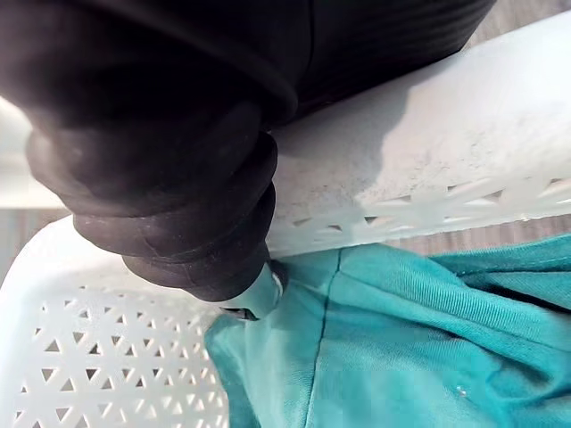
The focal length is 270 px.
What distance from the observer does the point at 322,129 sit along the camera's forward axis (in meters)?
0.07

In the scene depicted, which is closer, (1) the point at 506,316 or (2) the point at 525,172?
(2) the point at 525,172

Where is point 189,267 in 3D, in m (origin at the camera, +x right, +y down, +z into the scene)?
(-0.021, 0.010, 0.063)

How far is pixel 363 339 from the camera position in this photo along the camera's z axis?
10.8cm

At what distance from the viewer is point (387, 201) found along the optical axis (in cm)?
7.0

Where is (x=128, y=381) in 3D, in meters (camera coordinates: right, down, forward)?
(-0.072, 0.076, 0.130)

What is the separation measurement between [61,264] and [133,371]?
6.6 centimetres

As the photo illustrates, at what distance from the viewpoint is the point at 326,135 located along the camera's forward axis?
0.07 m

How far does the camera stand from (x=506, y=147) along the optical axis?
61mm

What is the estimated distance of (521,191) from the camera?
6.9cm

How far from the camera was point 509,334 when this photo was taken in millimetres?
95

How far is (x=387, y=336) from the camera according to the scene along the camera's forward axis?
10.6 cm

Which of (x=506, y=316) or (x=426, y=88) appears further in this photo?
(x=506, y=316)

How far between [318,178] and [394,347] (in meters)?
0.07

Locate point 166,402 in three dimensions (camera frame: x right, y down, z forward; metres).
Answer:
(-0.060, 0.095, 0.143)

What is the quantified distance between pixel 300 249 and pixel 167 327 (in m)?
0.10

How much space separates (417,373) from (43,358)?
0.474 feet

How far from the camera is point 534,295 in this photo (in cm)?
9.9

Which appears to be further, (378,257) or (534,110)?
(378,257)

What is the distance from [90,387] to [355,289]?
12.3cm
